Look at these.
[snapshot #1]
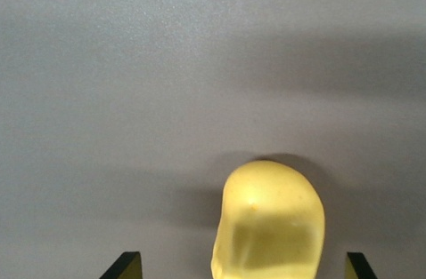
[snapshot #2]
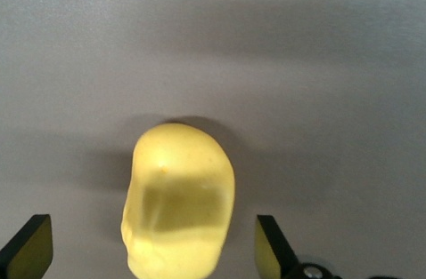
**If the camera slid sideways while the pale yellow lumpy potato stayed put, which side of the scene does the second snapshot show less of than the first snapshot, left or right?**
Left.

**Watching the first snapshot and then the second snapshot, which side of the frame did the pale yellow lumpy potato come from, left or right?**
Right.

